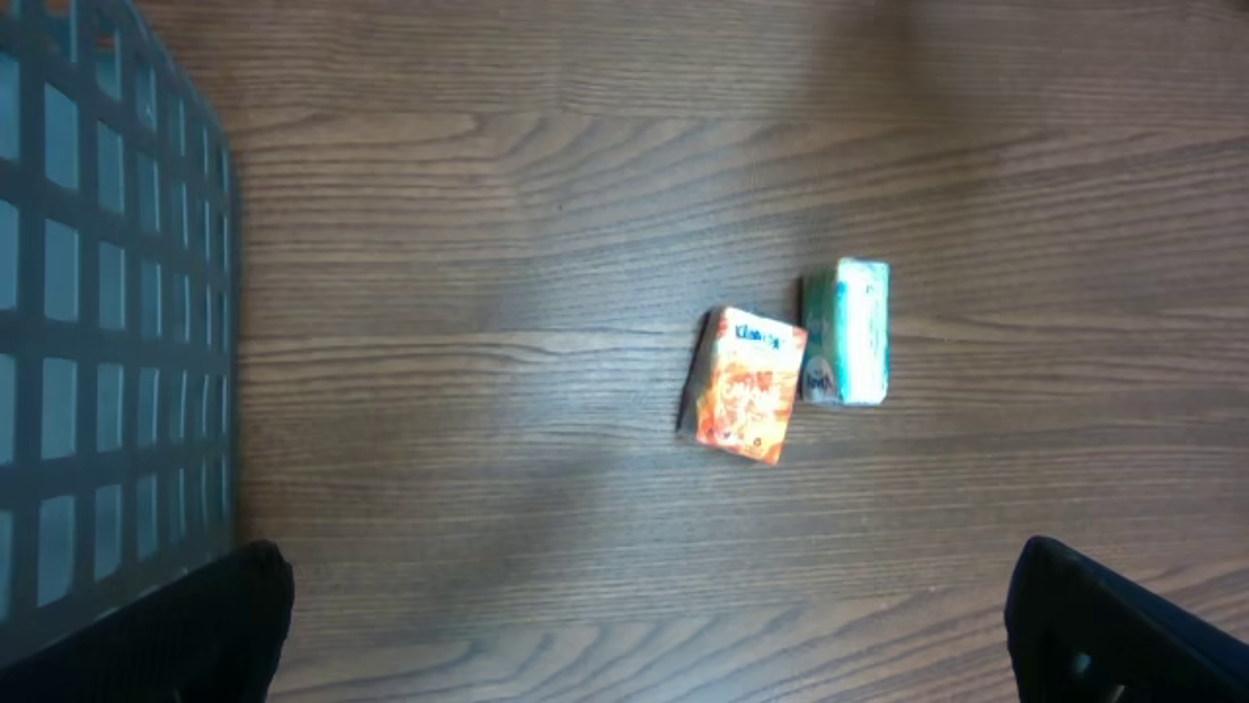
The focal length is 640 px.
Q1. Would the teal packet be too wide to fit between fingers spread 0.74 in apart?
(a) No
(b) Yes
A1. b

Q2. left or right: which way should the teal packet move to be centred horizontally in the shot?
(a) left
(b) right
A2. a

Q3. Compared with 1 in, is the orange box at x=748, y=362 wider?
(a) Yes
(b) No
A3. a

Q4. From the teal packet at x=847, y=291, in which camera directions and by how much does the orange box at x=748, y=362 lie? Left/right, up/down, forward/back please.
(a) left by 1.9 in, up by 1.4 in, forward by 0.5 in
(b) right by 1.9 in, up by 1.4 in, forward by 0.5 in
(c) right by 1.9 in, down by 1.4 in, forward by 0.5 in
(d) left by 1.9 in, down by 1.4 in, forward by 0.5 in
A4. d

